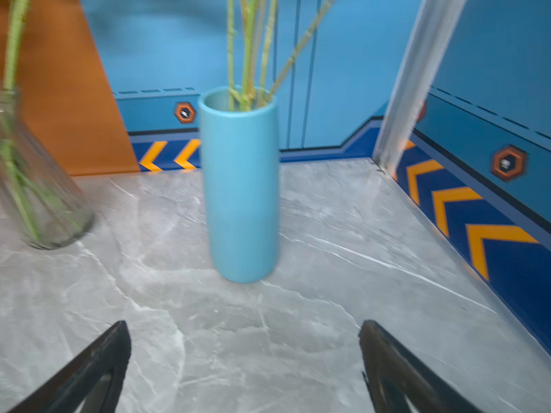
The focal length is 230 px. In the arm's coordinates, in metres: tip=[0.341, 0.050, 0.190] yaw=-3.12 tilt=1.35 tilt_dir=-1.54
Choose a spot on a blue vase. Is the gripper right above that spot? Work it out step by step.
Blue vase: at (240, 186)
Going straight down, the gripper lands: below the image
Offset right in the image ≈ -0.004 m
Offset up in the image ≈ 0.141 m
Image right, in the arm's axes = (cos(yaw), sin(yaw)) = (cos(-3.12), sin(-3.12)) = (-1.000, -0.022)
Image up, in the arm's axes = (-sin(yaw), cos(yaw)) = (0.022, -1.000)
Move = offset right · image right + offset up · image up = -0.004 · (-1.000, -0.022) + 0.141 · (0.022, -1.000) = (0.007, -0.141) m
Target = tip + move = (0.341, 0.050) + (0.007, -0.141) = (0.348, -0.091) m
Length of the move = √(0.007² + (-0.141)²) = 0.141 m
Lined up (within 0.02 m)? 0.141 ≥ 0.02, so no
